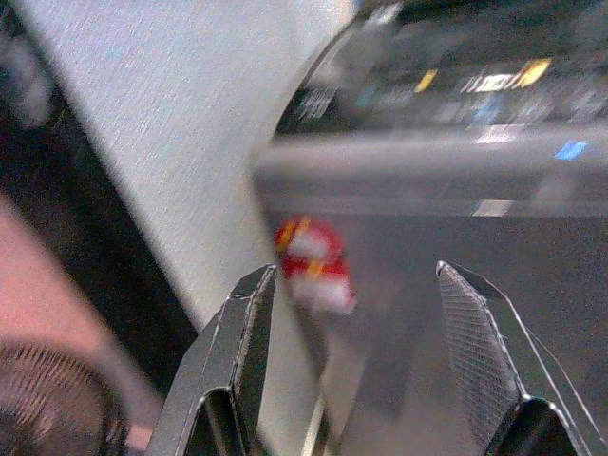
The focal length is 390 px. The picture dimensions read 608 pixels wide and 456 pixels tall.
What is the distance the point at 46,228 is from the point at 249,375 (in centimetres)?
41.1

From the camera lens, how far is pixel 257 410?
0.083 metres

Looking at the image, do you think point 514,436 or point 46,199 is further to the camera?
point 46,199

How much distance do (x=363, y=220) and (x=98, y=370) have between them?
18.16 inches

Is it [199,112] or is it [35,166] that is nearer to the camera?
[35,166]

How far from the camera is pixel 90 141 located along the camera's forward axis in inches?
13.82

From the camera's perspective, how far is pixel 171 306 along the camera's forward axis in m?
0.459

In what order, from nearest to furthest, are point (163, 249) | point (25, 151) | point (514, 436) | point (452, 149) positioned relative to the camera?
point (514, 436)
point (452, 149)
point (25, 151)
point (163, 249)

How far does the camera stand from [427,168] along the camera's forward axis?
0.301 meters

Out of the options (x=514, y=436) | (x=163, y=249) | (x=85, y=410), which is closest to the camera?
(x=514, y=436)

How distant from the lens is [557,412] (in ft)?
0.209

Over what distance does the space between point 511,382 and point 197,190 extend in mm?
465

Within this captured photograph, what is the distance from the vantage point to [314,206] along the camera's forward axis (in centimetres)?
36.2

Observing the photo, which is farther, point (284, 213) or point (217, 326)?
point (284, 213)

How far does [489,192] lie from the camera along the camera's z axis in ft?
0.955

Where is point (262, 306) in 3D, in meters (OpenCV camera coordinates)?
(-0.011, 0.019, 0.092)

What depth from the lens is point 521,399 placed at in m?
0.067

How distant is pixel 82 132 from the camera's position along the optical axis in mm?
343

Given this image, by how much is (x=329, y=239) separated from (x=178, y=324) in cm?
22.7

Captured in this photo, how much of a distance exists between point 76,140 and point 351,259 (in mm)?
272

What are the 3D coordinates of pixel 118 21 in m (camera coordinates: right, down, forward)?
(-0.181, -0.197, 0.370)

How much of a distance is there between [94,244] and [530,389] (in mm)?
420

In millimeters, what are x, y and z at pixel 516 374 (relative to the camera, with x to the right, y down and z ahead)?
(38, 27, 70)
